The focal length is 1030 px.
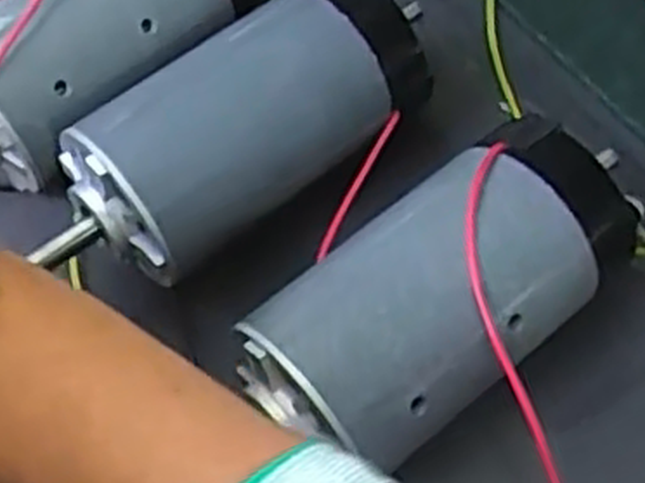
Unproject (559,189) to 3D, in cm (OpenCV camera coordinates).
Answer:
(9.2, -2.0, 40.1)

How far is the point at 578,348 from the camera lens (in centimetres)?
43.3

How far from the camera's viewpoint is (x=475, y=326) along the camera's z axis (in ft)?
1.253

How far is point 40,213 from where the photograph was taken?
51.8 centimetres

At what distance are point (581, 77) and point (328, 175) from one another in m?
0.151

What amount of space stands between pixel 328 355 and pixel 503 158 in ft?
0.361

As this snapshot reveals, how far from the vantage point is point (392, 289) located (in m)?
0.380

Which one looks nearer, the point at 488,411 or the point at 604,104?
the point at 488,411

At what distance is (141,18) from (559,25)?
0.219m

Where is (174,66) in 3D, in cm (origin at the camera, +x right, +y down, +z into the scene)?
(-6.5, -7.7, 44.8)

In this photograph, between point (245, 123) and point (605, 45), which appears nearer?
point (245, 123)

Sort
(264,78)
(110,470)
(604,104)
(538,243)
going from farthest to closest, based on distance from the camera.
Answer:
1. (604,104)
2. (264,78)
3. (538,243)
4. (110,470)

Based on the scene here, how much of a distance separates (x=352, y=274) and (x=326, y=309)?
0.020m

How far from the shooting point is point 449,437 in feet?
1.342

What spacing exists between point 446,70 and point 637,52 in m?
0.102

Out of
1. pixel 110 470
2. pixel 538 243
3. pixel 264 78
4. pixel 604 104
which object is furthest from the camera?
pixel 604 104

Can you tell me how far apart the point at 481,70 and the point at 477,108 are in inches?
1.14

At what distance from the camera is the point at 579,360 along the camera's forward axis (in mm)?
431

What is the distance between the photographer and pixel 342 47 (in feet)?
1.457

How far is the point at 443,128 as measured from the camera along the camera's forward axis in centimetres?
48.9

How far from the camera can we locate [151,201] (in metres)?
0.423

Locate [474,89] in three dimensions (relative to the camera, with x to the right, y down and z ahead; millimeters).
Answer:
(76, -76, 514)

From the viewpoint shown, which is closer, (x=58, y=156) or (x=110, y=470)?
(x=110, y=470)
